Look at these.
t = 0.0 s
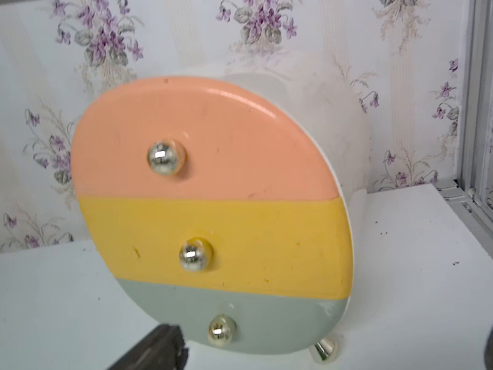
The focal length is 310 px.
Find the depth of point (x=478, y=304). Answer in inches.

11.3

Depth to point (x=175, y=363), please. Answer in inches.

4.2

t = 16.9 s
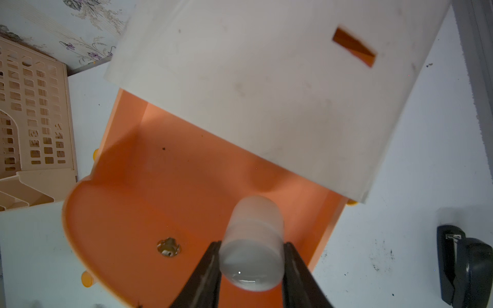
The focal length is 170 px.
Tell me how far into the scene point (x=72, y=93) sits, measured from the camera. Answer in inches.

17.0

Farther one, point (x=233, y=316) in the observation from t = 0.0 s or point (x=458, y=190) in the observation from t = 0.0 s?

point (x=458, y=190) in the observation from t = 0.0 s

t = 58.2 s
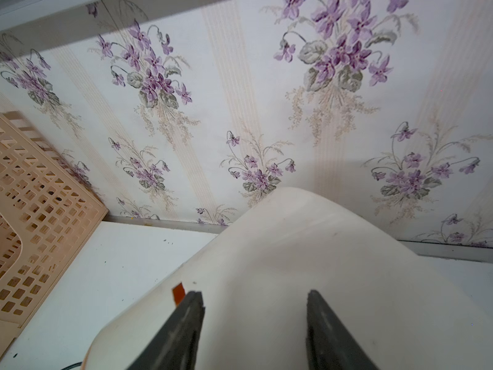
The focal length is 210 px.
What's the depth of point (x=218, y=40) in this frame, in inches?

8.7

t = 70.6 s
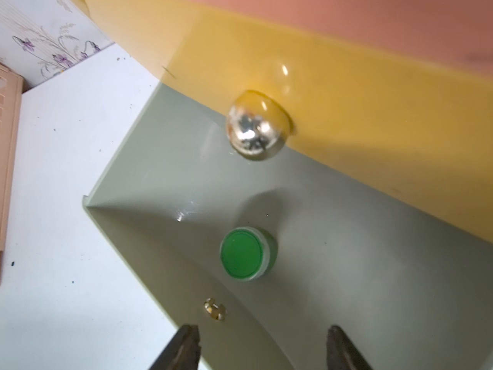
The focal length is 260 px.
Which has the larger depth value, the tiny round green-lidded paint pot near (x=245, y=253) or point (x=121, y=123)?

point (x=121, y=123)

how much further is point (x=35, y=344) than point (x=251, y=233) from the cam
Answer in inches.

5.2

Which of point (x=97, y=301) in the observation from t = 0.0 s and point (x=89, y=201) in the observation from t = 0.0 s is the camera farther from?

point (x=97, y=301) in the observation from t = 0.0 s

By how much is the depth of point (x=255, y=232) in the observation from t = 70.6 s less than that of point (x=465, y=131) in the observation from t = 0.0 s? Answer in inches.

11.3

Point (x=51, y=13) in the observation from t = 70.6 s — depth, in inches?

14.3

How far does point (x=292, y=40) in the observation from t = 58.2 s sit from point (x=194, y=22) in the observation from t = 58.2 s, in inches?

4.1

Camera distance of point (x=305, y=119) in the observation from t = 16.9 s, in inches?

3.1

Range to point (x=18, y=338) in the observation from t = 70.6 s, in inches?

12.7

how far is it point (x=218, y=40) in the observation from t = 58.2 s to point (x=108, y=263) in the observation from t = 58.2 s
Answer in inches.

18.1

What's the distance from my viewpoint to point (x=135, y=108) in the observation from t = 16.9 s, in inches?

6.3

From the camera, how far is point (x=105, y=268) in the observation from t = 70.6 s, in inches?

11.4

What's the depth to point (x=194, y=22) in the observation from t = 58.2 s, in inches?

8.5

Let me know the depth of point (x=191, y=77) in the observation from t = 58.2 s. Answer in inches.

10.1

